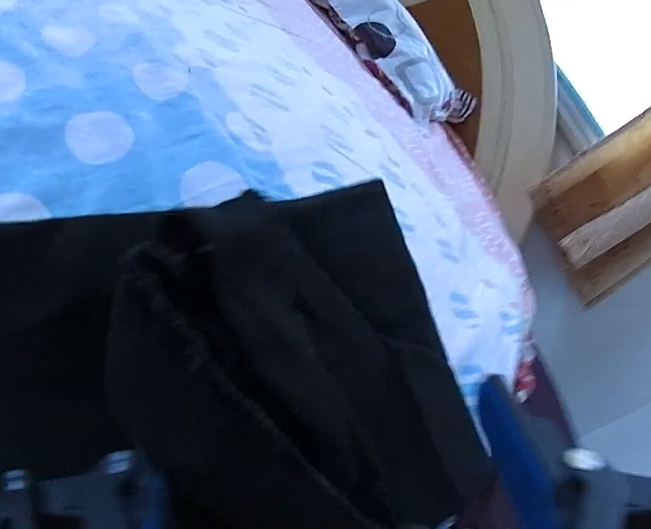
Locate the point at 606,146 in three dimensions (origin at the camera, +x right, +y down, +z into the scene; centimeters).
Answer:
(64.8, -28.1, 73.0)

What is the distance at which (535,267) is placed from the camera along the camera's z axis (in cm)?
99.7

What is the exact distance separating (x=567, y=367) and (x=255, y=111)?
3.821 ft

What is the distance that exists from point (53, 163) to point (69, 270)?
5.1 cm

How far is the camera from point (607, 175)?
77.3 centimetres

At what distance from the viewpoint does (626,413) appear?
93.6 cm

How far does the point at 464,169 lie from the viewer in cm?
73.4

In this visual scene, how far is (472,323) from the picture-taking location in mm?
245

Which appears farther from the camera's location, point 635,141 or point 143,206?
point 635,141

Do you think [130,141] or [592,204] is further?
[592,204]

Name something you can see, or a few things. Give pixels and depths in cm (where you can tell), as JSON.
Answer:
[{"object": "round headboard", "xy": [520, 45], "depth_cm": 79.7}, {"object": "patterned pillow", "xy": [382, 19], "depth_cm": 63.5}, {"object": "black pants", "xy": [266, 339]}, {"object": "blue dotted cover", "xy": [5, 45]}]

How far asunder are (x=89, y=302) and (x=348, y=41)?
2.339ft

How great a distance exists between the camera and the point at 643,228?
0.696 metres

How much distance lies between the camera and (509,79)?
2.736 ft

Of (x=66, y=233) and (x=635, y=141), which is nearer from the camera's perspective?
(x=66, y=233)

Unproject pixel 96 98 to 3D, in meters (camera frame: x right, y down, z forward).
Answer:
(-0.106, -0.076, 0.149)

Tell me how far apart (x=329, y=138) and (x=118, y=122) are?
15.9 cm

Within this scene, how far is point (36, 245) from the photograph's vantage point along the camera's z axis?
0.322ft
